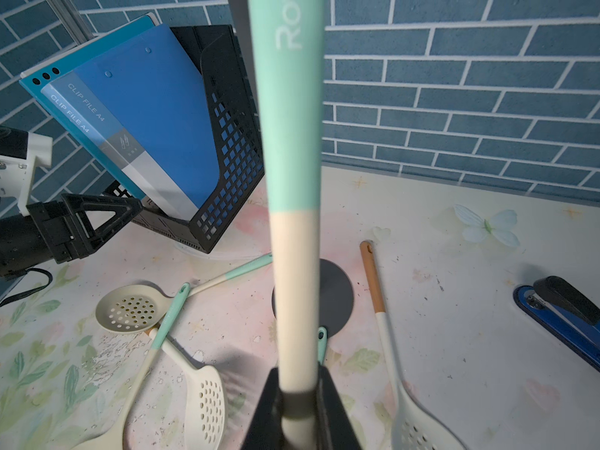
**Question:** Camera distance of the surface at (218,209)? Round it.
**Answer:** Roughly 0.52 m.

**Question:** Depth reading at the surface at (416,17)? Round it.
**Answer:** Roughly 0.40 m.

**Question:** How far from the camera would you say the surface at (439,261) is? Round it.
**Answer:** Roughly 0.46 m.

